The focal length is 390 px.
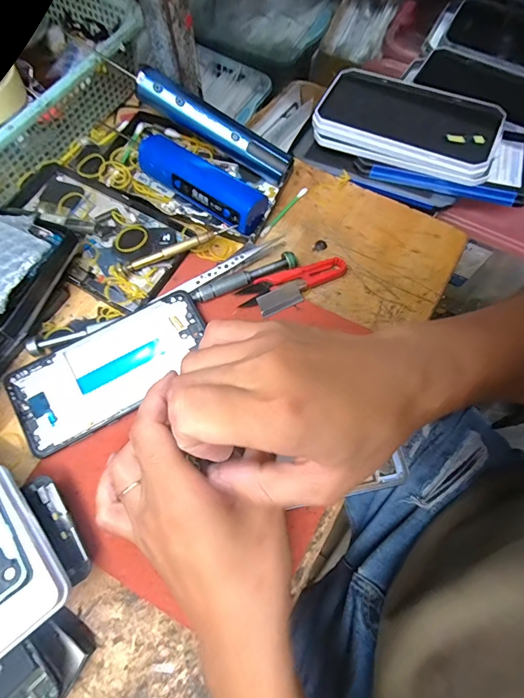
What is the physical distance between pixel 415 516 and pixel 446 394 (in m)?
0.257

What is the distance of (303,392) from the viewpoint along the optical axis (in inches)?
7.13

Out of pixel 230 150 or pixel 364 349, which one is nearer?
pixel 364 349

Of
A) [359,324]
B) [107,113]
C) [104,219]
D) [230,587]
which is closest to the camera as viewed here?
[230,587]

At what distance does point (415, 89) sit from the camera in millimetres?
405

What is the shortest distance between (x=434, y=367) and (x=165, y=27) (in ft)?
1.106

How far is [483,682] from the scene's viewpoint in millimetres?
267

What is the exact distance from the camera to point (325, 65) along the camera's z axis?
1.892 ft

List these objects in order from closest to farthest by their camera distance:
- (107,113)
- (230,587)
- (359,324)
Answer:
(230,587), (359,324), (107,113)

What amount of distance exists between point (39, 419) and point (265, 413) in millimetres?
214

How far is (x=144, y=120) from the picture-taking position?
0.405 metres

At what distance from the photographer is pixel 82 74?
0.349 meters

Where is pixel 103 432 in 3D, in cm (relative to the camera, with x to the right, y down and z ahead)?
(-12.2, 6.4, 30.1)

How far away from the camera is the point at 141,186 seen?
1.246 ft

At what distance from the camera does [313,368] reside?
188mm

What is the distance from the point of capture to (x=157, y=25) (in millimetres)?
316

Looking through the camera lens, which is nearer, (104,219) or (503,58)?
(104,219)

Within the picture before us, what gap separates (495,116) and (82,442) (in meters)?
0.480

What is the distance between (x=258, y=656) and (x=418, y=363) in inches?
6.68

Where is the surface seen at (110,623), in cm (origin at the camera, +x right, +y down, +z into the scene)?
(-10.1, 18.4, 26.1)

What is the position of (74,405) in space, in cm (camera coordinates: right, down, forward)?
(-14.5, 4.4, 30.2)

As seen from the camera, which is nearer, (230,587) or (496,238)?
(230,587)

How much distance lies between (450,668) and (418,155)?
428 millimetres
